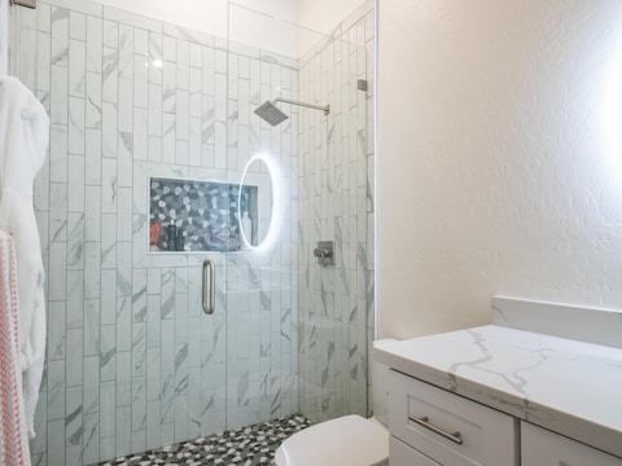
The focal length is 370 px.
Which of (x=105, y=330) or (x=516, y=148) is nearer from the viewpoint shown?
(x=516, y=148)

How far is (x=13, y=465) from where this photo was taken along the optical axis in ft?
2.43

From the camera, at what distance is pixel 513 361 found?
2.65 ft

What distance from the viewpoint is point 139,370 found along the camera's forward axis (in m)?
2.06

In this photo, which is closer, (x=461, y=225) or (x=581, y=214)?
(x=581, y=214)

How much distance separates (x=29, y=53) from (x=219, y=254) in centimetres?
135

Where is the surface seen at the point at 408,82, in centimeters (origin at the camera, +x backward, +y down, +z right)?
(-170, -70, 46)

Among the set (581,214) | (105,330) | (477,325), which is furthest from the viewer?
(105,330)

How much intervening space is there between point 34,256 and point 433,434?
4.64ft

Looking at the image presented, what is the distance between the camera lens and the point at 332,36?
2.17 m

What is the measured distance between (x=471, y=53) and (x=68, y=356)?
7.65 ft

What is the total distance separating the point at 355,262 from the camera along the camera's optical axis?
1983 millimetres

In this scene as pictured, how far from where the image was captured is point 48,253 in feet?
6.32

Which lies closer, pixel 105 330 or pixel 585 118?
pixel 585 118

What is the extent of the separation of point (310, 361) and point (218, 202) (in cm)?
108

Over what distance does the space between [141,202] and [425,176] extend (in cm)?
152

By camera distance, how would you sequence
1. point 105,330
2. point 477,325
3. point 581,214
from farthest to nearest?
point 105,330 > point 477,325 > point 581,214

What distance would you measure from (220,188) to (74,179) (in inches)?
28.5

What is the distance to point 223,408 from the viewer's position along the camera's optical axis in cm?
218

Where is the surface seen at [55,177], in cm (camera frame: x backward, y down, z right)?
(-194, -28, -129)

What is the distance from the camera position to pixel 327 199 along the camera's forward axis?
2097 millimetres

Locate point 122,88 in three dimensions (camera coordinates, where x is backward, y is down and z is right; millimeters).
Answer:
(-2067, -784, -1016)

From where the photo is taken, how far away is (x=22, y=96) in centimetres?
145
